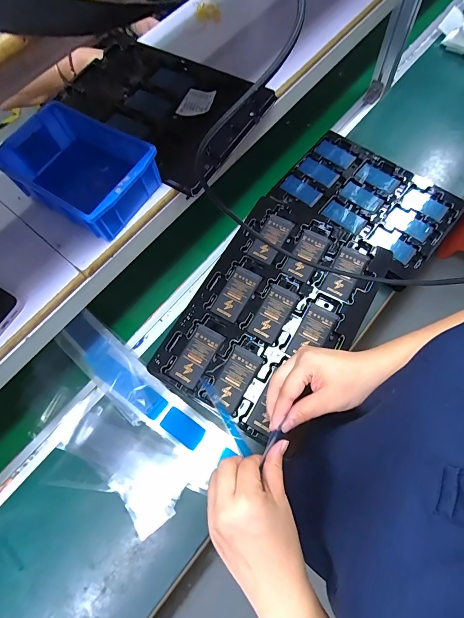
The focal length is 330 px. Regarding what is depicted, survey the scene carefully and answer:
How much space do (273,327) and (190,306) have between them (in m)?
0.122

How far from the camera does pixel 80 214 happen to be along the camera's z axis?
15.52 inches

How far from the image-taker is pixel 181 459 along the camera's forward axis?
21.77 inches

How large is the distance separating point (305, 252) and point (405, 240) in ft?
0.837

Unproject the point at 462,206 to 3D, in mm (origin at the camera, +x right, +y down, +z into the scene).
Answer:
(454, -202, 651)

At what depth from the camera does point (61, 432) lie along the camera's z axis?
0.576m

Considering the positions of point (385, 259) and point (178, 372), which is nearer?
point (178, 372)

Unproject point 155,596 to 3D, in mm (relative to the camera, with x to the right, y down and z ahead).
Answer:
(-112, 424, 488)

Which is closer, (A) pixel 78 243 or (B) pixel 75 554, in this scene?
(A) pixel 78 243

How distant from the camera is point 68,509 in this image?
0.532 m

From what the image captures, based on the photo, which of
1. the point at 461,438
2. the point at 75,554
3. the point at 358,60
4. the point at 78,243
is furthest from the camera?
the point at 358,60

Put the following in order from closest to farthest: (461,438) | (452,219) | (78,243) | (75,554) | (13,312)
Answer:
(461,438) < (13,312) < (78,243) < (75,554) < (452,219)

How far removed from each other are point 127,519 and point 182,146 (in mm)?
593

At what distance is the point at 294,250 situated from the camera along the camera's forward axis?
501 millimetres

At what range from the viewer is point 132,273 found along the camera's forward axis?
659mm

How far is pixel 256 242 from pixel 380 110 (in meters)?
0.576

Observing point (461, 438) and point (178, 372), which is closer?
point (461, 438)

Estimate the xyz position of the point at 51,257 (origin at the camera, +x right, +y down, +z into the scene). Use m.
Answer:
(-0.243, -0.070, 0.446)

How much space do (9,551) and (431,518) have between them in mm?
628

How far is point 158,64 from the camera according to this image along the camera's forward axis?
56.3 cm

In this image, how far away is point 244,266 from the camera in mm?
499

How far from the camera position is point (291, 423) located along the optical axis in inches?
13.21

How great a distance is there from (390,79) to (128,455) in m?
0.979
